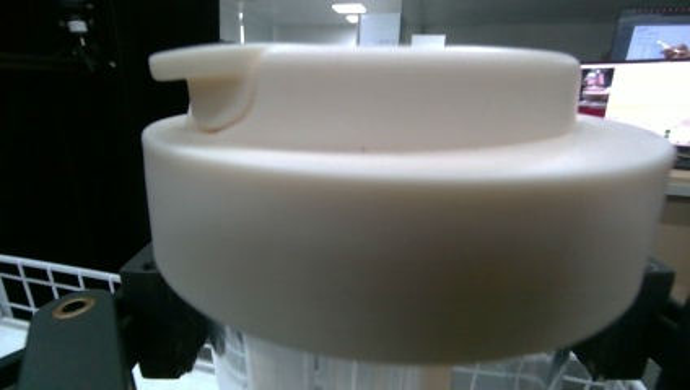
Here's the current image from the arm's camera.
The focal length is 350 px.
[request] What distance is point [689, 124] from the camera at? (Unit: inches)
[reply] Point [689, 124] has a depth from the camera of 55.8 in.
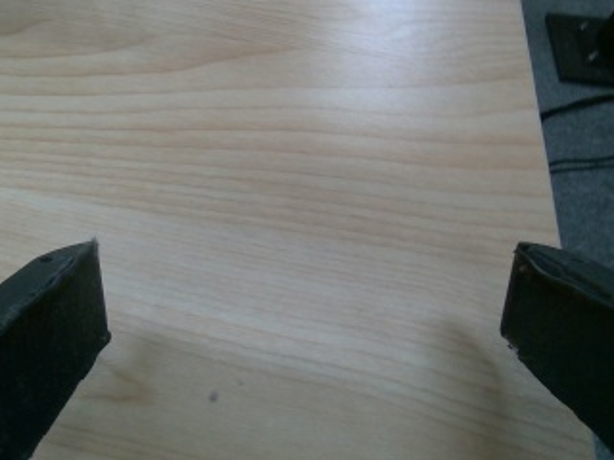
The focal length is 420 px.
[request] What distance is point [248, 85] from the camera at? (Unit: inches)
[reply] Point [248, 85] has a depth from the camera of 6.8 in.
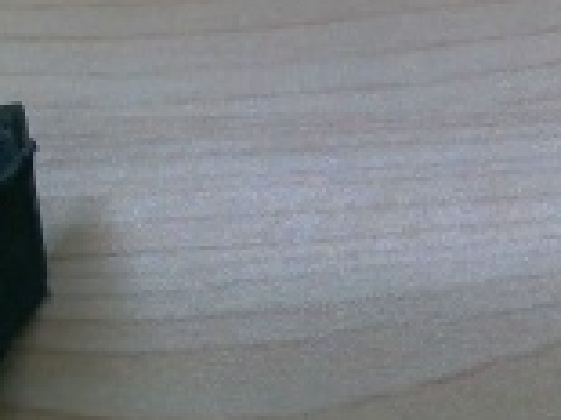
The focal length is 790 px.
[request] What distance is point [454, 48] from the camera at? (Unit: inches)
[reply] Point [454, 48] has a depth from the camera of 5.6 in.
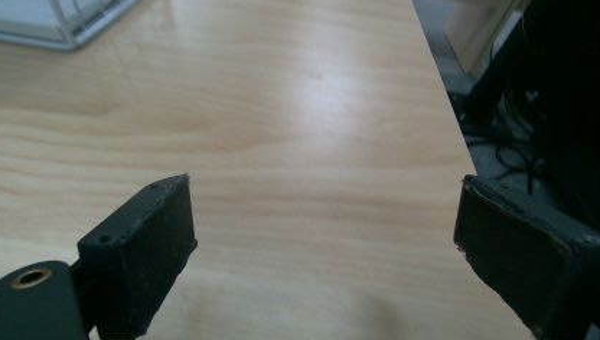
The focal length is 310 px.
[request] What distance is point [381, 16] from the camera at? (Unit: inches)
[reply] Point [381, 16] has a depth from the camera of 13.5 in.
